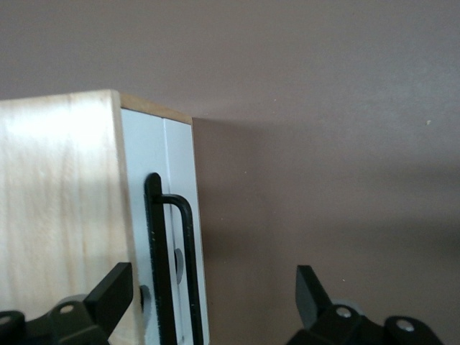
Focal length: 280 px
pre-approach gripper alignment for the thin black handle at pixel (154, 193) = 2 in left, 2 in up.
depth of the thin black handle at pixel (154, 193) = 10 in.
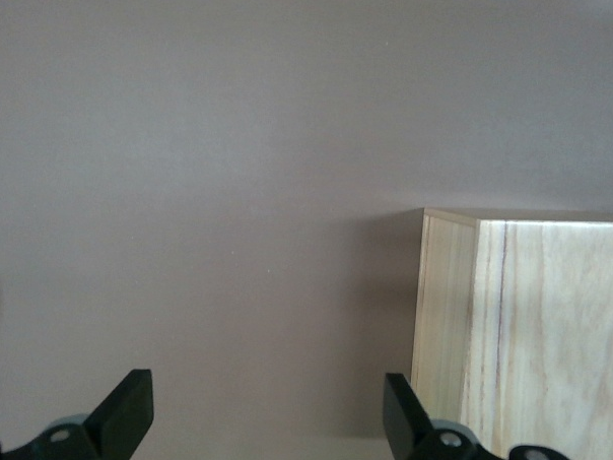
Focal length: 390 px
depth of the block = 17 in.
